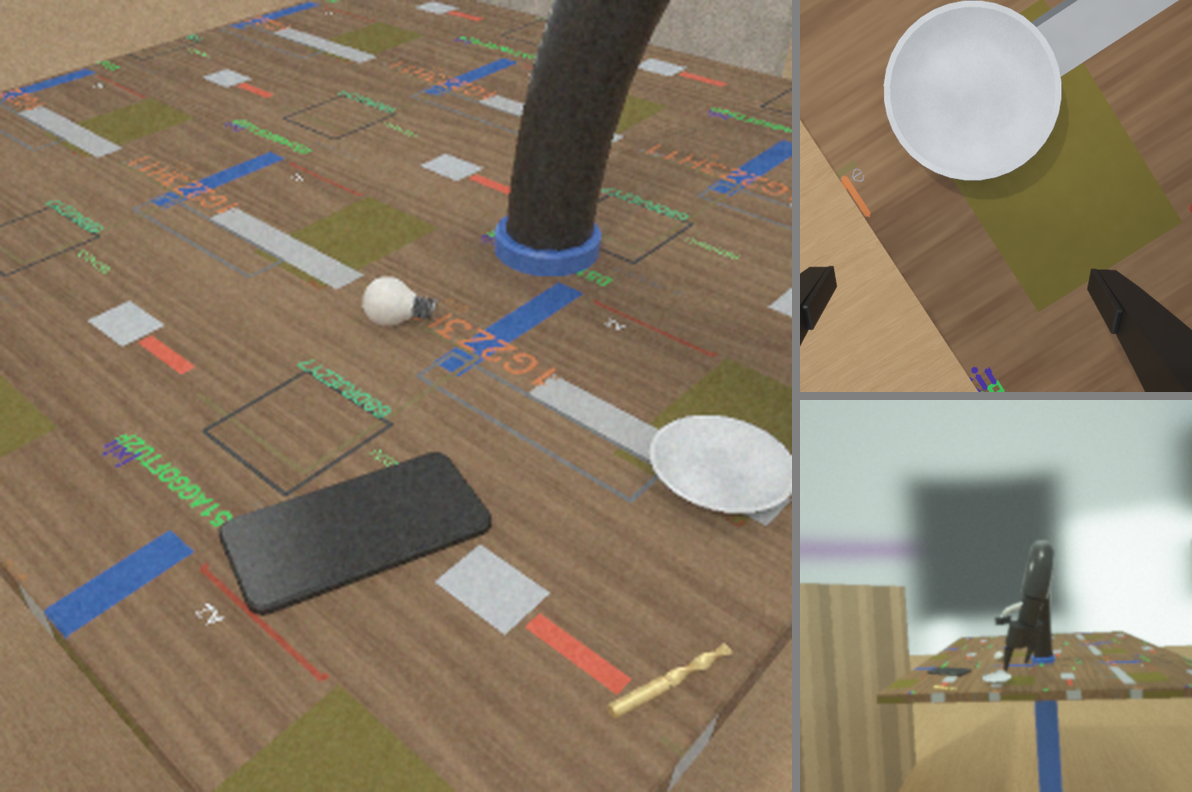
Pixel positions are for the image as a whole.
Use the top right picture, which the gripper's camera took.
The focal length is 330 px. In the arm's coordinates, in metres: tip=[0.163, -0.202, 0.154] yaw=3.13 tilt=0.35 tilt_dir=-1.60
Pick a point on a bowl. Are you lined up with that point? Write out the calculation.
Bowl: at (972, 90)
Spot straight below the gripper: (960, 246)
Gap right in the picture ≈ 0.005 m
Gap up in the picture ≈ 0.083 m
Picture right, in the arm's axes = (cos(yaw), sin(yaw)) = (cos(3.13), sin(3.13)) = (-1.000, 0.012)
Picture up, in the arm's axes = (-sin(yaw), cos(yaw)) = (-0.012, -1.000)
Move = gap right × picture right + gap up × picture up = 0.005 × (-1.000, 0.012) + 0.083 × (-0.012, -1.000) = (-0.006, -0.083) m
Target = tip + move = (0.163, -0.202) + (-0.006, -0.083) = (0.157, -0.285) m
Length of the move = √((-0.006)² + (-0.083)²) = 0.083 m
Lined up (within 0.02 m)? 0.083 ≥ 0.02, so no
